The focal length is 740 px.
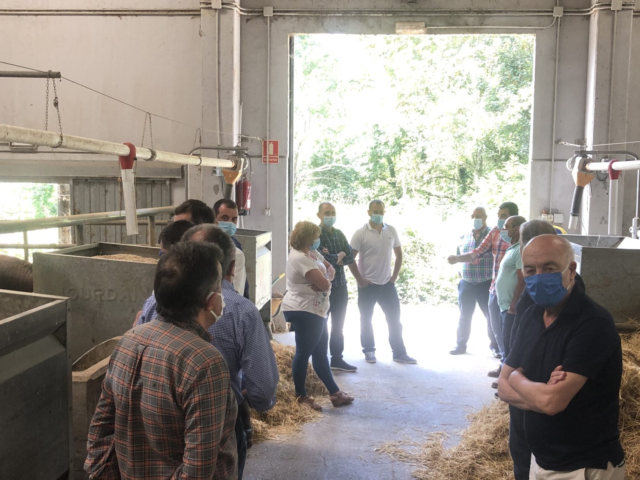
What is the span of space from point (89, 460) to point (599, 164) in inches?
273

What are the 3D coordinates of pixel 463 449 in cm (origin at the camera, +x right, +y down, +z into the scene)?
(97, 142, 490)

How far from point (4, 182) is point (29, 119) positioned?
2.99 feet

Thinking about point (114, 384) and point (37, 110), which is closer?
point (114, 384)

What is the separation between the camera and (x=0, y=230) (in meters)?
4.22

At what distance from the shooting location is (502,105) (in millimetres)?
16415

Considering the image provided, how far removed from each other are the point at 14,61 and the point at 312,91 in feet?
29.8

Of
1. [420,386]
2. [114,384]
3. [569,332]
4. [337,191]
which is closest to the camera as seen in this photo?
[114,384]

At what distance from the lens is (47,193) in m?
15.9

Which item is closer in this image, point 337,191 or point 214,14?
point 214,14

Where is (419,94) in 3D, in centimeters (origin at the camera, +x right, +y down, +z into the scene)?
(229, -334, 1704)

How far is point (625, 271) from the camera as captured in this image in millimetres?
5064

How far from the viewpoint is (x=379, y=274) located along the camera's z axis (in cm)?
765

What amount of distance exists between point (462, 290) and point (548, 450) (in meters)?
5.36

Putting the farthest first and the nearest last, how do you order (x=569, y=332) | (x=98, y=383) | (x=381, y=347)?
(x=381, y=347)
(x=98, y=383)
(x=569, y=332)

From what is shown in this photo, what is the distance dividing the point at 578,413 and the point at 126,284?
2867 mm

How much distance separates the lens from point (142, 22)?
32.0 ft

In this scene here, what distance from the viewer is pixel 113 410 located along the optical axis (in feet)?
6.75

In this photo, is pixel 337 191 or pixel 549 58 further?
pixel 337 191

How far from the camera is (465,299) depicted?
25.8 feet

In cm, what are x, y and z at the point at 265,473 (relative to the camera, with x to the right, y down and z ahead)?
(-35, 151, 472)

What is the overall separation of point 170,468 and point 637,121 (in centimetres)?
868

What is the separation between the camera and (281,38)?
9.63 meters
